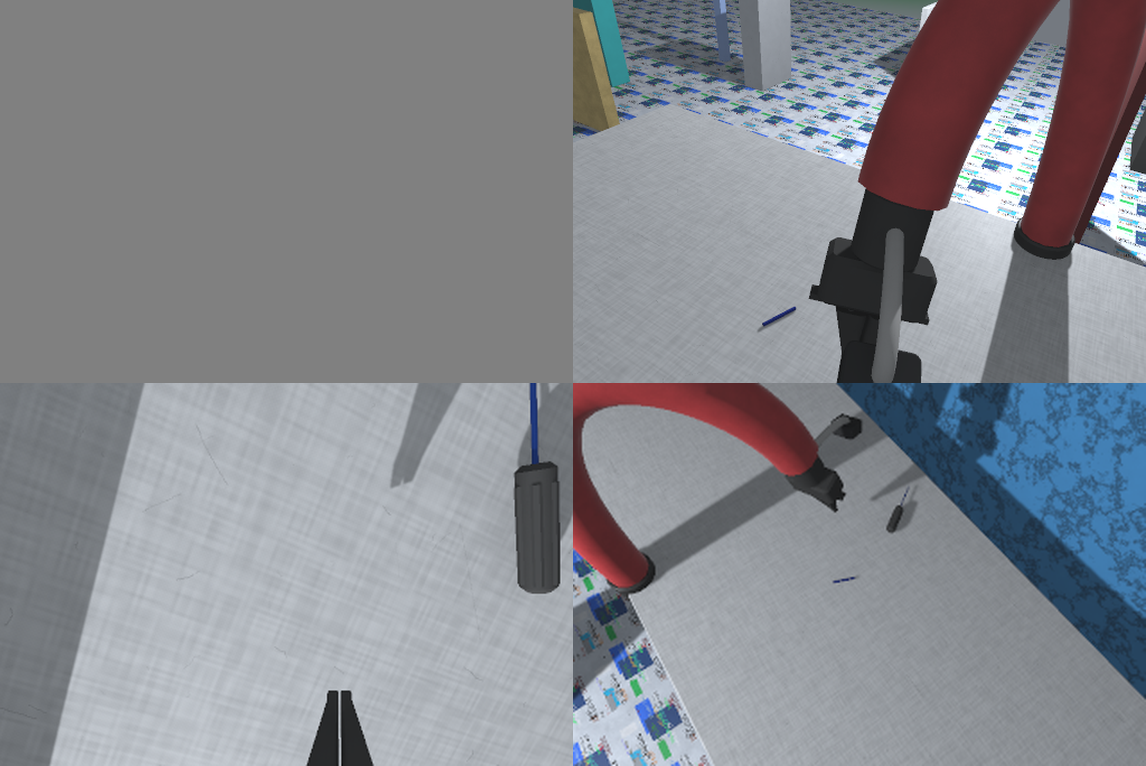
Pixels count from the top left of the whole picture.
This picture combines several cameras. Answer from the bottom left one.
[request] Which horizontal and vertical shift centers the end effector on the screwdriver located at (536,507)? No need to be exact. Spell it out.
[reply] Right ten centimetres; up seven centimetres.
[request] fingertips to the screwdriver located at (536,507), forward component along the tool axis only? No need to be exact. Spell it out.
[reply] Six centimetres.
